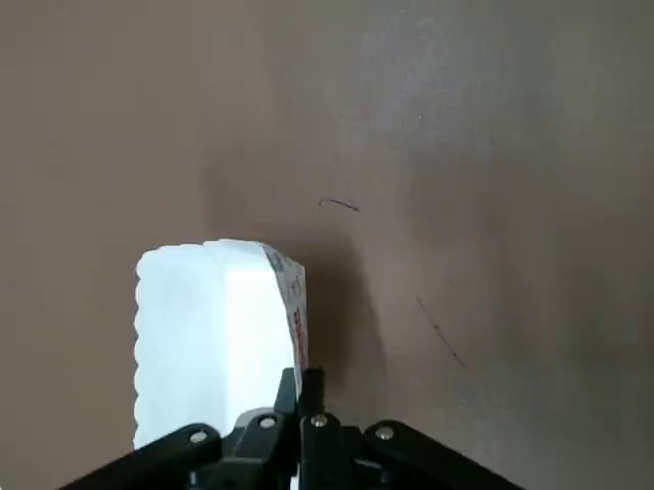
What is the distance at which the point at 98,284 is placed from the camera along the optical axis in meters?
0.260

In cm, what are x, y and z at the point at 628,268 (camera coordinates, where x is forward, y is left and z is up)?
(14.9, -11.4, -0.8)

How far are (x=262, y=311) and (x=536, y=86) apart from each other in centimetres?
14.5

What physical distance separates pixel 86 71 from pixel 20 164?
90 millimetres

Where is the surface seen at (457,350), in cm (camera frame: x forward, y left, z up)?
(17.9, -5.9, -4.7)

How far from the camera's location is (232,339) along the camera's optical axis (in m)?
0.183

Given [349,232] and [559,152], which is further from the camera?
[349,232]

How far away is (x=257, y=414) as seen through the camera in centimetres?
11.2

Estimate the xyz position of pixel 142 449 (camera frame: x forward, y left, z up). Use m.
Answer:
(0.098, 0.047, -0.051)

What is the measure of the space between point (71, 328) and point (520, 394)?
288 millimetres

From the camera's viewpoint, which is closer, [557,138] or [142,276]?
[557,138]

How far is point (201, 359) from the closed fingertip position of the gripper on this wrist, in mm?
58

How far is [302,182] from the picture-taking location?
192 millimetres

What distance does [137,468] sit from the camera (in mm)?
91

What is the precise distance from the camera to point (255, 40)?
7.39 inches

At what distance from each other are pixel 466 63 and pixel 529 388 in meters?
0.139

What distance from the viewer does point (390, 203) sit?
7.02 inches

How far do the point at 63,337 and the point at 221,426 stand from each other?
0.179 metres

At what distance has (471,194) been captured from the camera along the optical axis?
0.165m

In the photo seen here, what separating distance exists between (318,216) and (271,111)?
0.056 m

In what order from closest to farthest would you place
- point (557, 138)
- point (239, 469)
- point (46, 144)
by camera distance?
point (239, 469) → point (557, 138) → point (46, 144)

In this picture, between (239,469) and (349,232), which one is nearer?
(239,469)

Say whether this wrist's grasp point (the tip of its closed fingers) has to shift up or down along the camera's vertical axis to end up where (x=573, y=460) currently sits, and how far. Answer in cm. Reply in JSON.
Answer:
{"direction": "down", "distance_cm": 3.8}

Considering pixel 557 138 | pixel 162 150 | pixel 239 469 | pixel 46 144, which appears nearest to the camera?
pixel 239 469

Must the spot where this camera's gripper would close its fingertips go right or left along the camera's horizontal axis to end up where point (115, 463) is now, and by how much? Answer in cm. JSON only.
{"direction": "left", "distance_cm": 4.2}

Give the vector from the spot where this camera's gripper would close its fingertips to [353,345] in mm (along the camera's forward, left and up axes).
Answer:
(43, -21, 5)

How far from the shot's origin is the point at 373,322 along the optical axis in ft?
0.629
